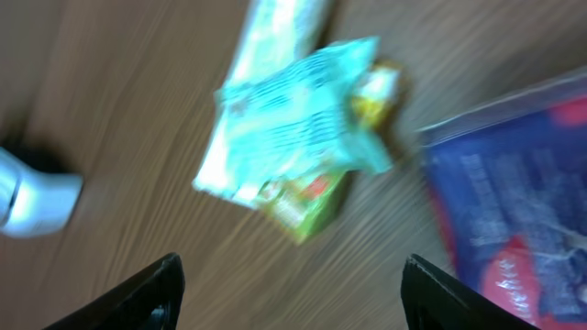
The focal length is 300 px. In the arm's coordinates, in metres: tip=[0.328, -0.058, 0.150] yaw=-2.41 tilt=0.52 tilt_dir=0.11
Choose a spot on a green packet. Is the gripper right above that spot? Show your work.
Green packet: pixel (300, 201)
Going straight down, the gripper lands at: (375, 184)
Offset right in the image ≈ -0.043 m
Offset up in the image ≈ -0.008 m
Image right, in the arm's axes = (cos(yaw), sin(yaw)) = (cos(-2.41), sin(-2.41)) = (-0.744, -0.668)
Image up, in the arm's axes = (-sin(yaw), cos(yaw)) = (0.668, -0.744)
Move = offset right × image right + offset up × image up = -0.043 × (-0.744, -0.668) + (-0.008) × (0.668, -0.744) = (0.027, 0.035) m
New position = tip + move = (0.328, -0.058) + (0.027, 0.035) = (0.355, -0.023) m
Length of the move = √(0.027² + 0.035²) = 0.044 m
Lined up (within 0.02 m)? 0.044 ≥ 0.02, so no
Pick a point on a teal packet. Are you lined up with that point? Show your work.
Teal packet: pixel (296, 137)
Going straight down, the gripper lands at: (375, 184)
Offset right in the image ≈ -0.041 m
Offset up in the image ≈ 0.038 m
Image right, in the arm's axes = (cos(yaw), sin(yaw)) = (cos(-2.41), sin(-2.41)) = (-0.744, -0.668)
Image up, in the arm's axes = (-sin(yaw), cos(yaw)) = (0.668, -0.744)
Move = offset right × image right + offset up × image up = -0.041 × (-0.744, -0.668) + 0.038 × (0.668, -0.744) = (0.056, -0.001) m
New position = tip + move = (0.328, -0.058) + (0.056, -0.001) = (0.384, -0.059) m
Length of the move = √(0.056² + (-0.001)²) = 0.056 m
Lined up (within 0.02 m)? 0.056 ≥ 0.02, so no
